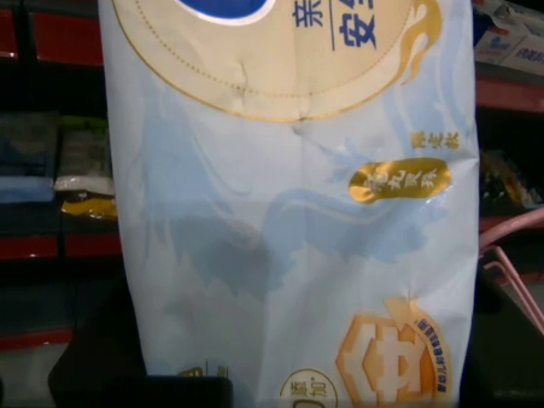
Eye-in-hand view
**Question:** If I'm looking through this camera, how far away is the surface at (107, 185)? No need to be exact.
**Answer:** The camera is 0.68m from the surface at (107, 185).

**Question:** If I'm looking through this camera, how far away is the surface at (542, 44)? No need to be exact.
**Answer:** The camera is 0.59m from the surface at (542, 44).

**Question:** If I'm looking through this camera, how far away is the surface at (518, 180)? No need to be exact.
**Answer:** The camera is 1.19m from the surface at (518, 180).

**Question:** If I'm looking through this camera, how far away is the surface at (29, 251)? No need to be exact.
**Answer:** The camera is 0.64m from the surface at (29, 251).

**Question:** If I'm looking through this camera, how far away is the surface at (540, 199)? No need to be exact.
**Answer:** The camera is 1.18m from the surface at (540, 199).

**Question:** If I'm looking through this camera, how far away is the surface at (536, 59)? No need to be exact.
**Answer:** The camera is 0.61m from the surface at (536, 59).

